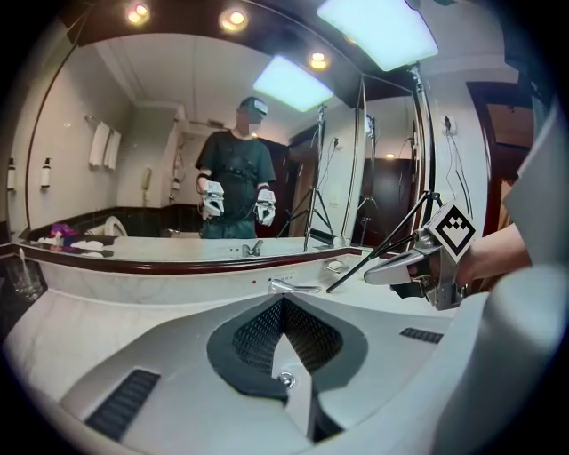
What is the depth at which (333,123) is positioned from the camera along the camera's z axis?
1047 mm

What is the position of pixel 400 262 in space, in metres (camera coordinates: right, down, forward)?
(0.174, 0.055, 0.155)

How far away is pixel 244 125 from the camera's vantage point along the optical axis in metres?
0.763

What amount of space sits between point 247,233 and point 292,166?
156.9 centimetres

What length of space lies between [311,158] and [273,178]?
118.3 centimetres

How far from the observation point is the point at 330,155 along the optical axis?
42.08 inches

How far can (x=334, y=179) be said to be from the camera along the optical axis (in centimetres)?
103.6

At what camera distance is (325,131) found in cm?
111.9

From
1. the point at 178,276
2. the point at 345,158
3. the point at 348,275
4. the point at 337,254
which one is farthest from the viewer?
the point at 345,158

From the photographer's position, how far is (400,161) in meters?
0.661

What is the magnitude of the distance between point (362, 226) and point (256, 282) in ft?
2.710

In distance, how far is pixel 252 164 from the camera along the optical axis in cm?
85.1

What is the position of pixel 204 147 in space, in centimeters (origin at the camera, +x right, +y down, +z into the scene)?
(-52.2, -51.6, 74.4)

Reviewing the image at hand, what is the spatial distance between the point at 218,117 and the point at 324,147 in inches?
66.30

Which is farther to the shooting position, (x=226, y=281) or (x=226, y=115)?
(x=226, y=115)

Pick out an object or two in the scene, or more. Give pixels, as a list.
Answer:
- faucet (292, 287)

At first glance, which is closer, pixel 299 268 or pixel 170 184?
pixel 299 268

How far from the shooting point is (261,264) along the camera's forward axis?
14.82 inches
